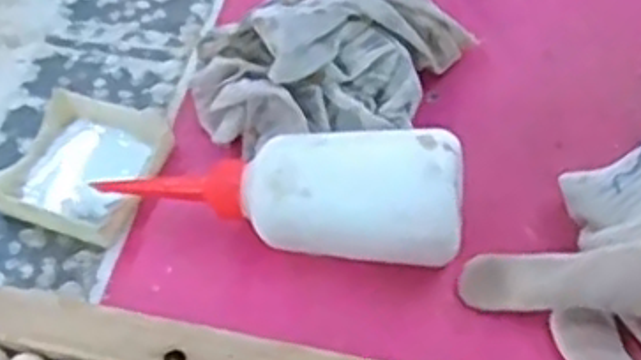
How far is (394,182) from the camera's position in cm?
46.0

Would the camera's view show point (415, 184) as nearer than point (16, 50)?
Yes

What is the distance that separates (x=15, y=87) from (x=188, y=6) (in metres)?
0.11

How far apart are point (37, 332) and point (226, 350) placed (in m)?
0.09

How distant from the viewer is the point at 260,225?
484 millimetres

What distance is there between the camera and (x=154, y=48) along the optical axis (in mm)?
598

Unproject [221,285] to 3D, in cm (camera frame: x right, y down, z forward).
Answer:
(-4.8, 5.1, 50.3)

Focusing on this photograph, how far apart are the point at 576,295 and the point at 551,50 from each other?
0.17 metres

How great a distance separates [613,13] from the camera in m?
0.59

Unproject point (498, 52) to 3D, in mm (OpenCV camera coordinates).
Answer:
(100, -72, 573)

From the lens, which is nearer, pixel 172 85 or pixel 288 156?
pixel 288 156

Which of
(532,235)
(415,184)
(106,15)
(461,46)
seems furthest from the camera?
(106,15)

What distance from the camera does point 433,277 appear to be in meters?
0.49

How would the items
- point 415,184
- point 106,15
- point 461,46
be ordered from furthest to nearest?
1. point 106,15
2. point 461,46
3. point 415,184

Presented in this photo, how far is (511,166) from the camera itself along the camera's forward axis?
533mm

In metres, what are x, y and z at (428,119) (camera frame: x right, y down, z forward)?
(0.057, -0.033, 0.547)

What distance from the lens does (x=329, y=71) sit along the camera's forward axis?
530 mm

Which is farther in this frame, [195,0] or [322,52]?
[195,0]

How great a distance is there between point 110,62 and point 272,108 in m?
0.12

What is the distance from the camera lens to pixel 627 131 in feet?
1.75

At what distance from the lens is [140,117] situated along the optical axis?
55.3 cm

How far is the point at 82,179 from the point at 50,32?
0.401ft

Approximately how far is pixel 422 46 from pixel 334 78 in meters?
0.05
